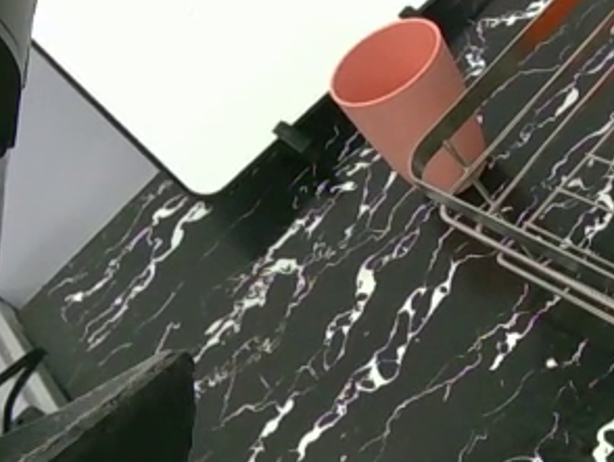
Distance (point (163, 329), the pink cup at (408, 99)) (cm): 27.9
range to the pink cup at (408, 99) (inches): 19.3
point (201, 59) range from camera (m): 0.695
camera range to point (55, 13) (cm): 71.6
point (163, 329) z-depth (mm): 650
